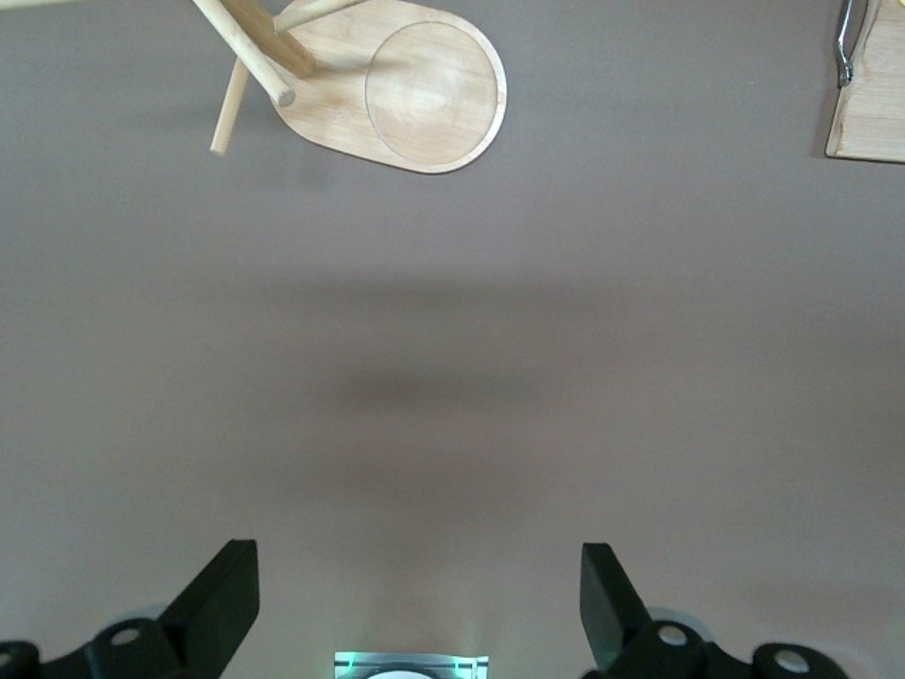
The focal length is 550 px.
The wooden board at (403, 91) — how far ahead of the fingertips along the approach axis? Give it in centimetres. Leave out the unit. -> 34.9
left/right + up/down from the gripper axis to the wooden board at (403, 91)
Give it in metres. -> left: 0.038 / up: 0.261
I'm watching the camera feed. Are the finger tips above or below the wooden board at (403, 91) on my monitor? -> below
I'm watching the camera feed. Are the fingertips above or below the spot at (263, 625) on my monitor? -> above
